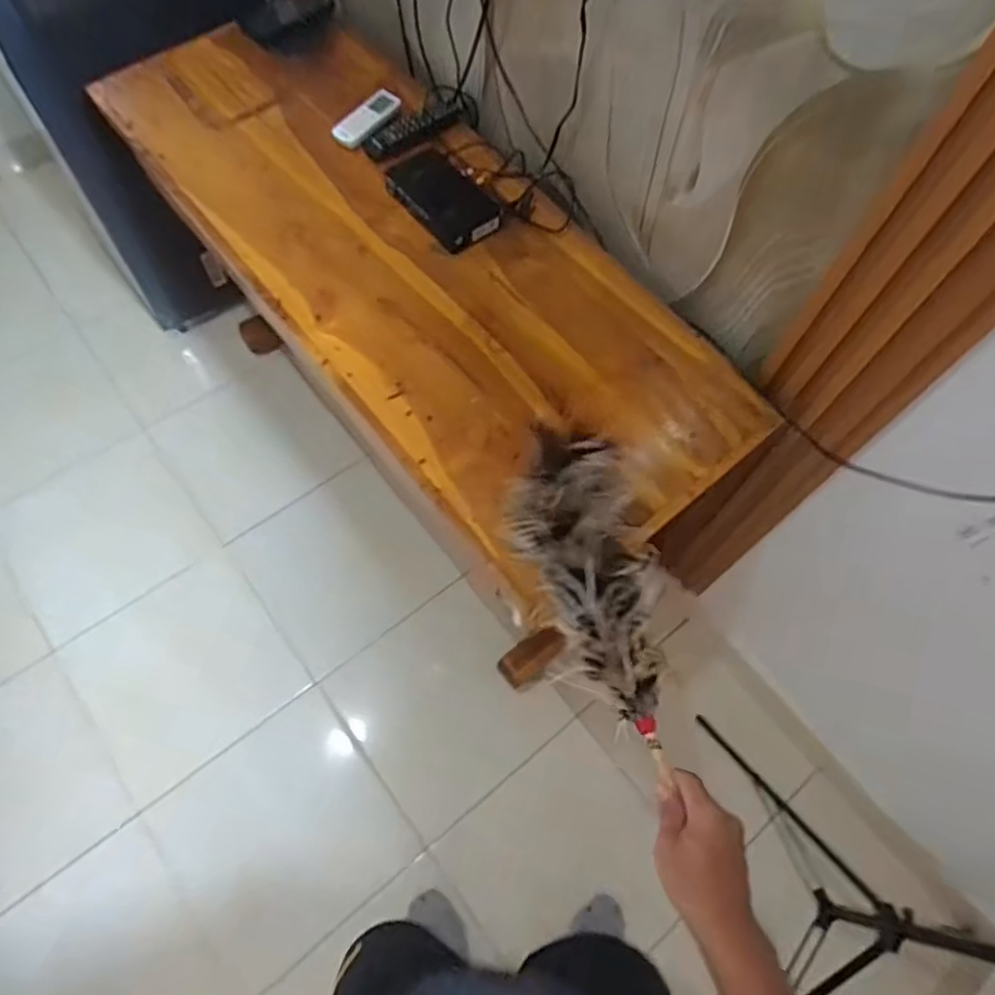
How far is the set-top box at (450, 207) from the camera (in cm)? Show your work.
Opposite edges: (405, 157), (484, 238)
Actual size across the view ≈ 17.3 cm
Size in the image = √((484 − 405)² + (238 − 157)²) = 113 px
Focal length ≈ 640 px
Depth = focal length × actual size / size in the image = 640 × 17.3 / 113 = 98.0 cm
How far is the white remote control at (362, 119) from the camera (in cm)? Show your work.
Opposite edges: (338, 143), (394, 95)
Actual size across the view ≈ 12.1 cm
Size in the image = √((394 − 338)² + (143 − 95)²) = 74 px
Depth = focal length × actual size / size in the image = 640 × 12.1 / 74 = 104.6 cm
